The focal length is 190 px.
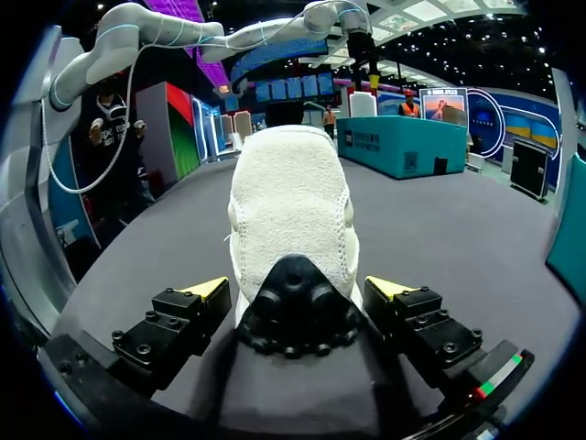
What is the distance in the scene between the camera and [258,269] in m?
0.085

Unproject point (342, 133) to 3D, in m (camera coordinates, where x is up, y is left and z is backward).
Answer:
(0.265, -0.156, -0.616)

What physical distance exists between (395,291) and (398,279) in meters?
0.082

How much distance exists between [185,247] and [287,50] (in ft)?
24.552

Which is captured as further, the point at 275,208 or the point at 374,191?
the point at 374,191

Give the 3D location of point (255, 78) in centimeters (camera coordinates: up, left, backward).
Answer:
(470.7, 150.1, -563.5)

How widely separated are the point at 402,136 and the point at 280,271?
15.47 inches

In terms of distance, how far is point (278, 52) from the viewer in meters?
5.139

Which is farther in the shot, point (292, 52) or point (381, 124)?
point (292, 52)

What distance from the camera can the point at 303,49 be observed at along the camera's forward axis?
16.664 feet

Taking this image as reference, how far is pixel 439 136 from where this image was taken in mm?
356

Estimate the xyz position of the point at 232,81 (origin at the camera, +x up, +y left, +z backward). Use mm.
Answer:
(4578, 2298, -5474)

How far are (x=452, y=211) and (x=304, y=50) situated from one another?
7.472 m

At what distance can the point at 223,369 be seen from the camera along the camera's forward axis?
8.5cm

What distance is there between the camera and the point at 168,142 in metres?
3.390

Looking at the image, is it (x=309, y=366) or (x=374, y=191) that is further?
(x=374, y=191)

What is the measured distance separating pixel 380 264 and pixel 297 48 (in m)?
7.539

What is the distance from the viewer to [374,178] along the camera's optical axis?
0.415 m

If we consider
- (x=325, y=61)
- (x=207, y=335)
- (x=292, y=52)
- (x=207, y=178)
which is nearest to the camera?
(x=207, y=335)

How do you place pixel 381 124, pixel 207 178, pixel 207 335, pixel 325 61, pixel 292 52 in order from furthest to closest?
pixel 325 61 > pixel 292 52 > pixel 207 178 > pixel 381 124 > pixel 207 335

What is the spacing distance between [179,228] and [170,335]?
0.266m

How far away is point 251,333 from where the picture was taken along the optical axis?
98mm

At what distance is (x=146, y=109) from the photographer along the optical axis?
9.710 feet
